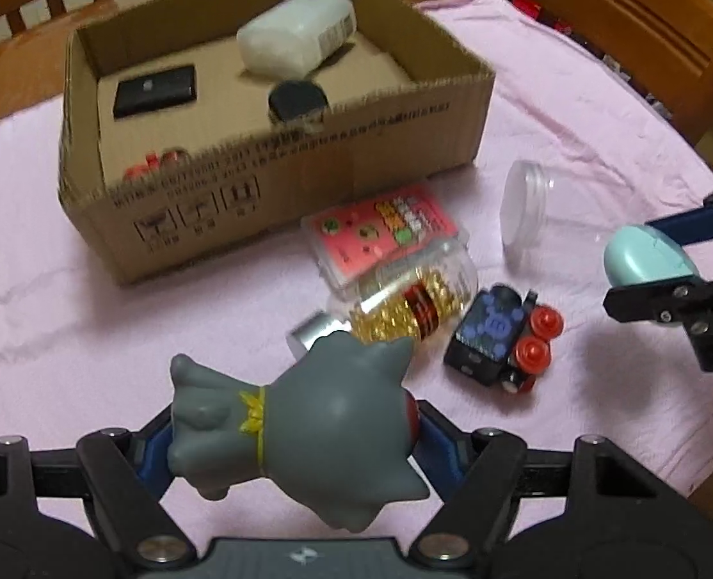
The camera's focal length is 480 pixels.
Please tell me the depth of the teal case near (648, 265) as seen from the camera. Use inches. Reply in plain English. About 7.8 in.
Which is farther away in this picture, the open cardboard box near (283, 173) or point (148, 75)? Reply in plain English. Point (148, 75), I'd say.
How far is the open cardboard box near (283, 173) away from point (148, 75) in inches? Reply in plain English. That's roughly 7.8 in.
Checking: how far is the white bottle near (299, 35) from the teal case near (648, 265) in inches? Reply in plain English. Close to 10.8 in.
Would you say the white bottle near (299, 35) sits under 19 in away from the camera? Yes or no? yes
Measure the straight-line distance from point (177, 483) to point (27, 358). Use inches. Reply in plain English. Somewhere around 4.8 in.
